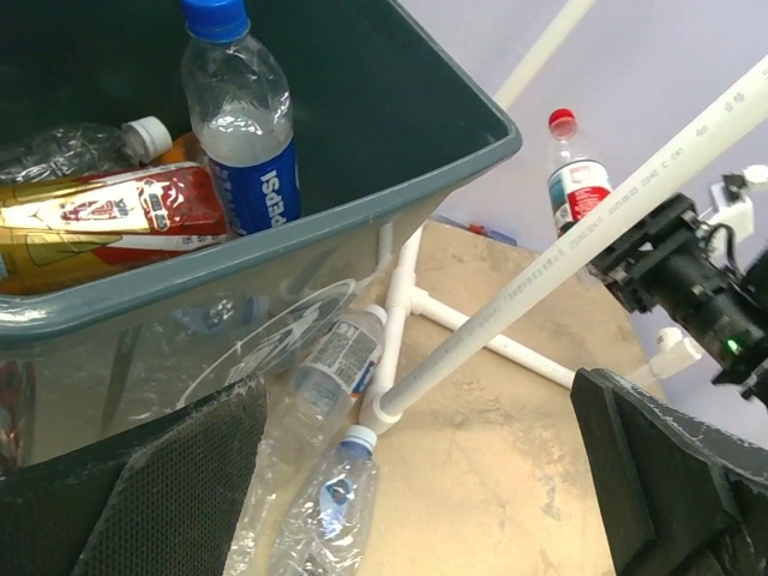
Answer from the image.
Sharing only one half of the picture, right or left, which half would mostly show the bottle at (x=232, y=75)?
A) left
B) right
A
For the shortest reach from an image edge to the blue cap at (x=222, y=27), should the arm enter from the left or right edge?
A) right
B) left
B
